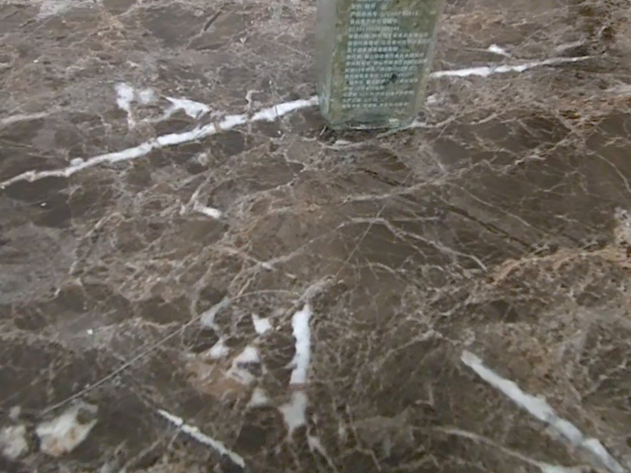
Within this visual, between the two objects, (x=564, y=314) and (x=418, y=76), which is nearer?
(x=564, y=314)

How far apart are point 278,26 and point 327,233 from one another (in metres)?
0.121

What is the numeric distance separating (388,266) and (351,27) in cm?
8.2

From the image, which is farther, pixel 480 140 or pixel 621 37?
pixel 621 37

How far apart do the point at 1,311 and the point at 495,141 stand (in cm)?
19.7

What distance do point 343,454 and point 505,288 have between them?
0.262 ft

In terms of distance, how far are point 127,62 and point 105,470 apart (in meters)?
0.169

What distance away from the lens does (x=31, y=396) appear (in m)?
0.173

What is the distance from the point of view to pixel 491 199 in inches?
8.73

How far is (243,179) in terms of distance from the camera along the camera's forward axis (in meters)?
0.222

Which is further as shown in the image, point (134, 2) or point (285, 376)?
point (134, 2)

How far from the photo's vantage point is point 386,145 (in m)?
0.236

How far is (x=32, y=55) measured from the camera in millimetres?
257

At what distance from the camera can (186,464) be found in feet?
0.540

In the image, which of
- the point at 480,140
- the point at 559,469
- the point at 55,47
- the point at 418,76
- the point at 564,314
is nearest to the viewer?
the point at 559,469

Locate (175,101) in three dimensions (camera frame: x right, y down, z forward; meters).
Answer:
(-0.061, -0.056, 0.246)

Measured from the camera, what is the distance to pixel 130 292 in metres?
0.194

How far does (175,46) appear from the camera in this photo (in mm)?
265

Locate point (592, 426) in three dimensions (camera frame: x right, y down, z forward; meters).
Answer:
(0.086, 0.054, 0.175)

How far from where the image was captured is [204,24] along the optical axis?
276mm

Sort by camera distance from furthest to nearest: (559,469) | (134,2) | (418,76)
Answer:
(134,2) → (418,76) → (559,469)

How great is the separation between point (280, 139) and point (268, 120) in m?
0.012

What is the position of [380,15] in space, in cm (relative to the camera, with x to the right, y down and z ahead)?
(2.3, -7.3, 19.4)
